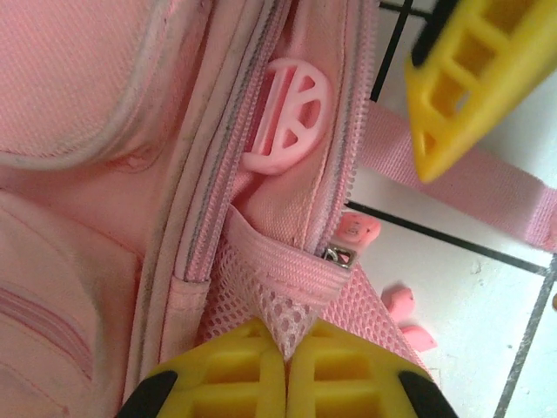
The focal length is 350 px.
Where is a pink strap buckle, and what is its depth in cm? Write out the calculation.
Location: (292, 125)
Endpoints: (274, 174), (307, 63)
Apparent size = √((307 − 274)² + (174 − 63)²) = 116 px
Actual size ≈ 2.9 cm
Depth = focal length × actual size / apparent size = 350 × 2.9 / 116 = 8.8 cm
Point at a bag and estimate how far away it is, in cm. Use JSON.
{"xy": [159, 235], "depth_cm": 9.6}
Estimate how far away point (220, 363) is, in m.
0.07
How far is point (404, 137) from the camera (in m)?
0.16
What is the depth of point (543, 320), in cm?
15.1
